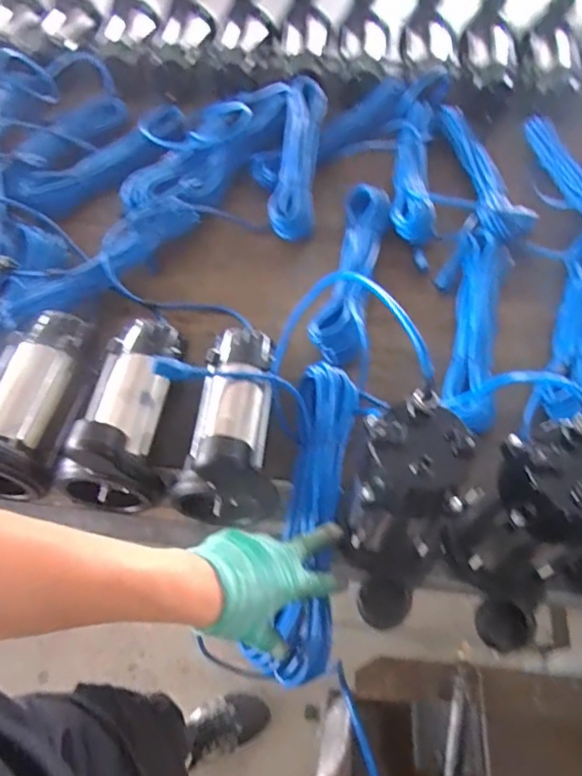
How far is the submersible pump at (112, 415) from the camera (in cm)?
65.9
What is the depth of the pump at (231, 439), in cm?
63.8
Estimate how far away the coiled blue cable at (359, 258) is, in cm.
81.8
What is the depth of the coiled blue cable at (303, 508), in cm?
61.3
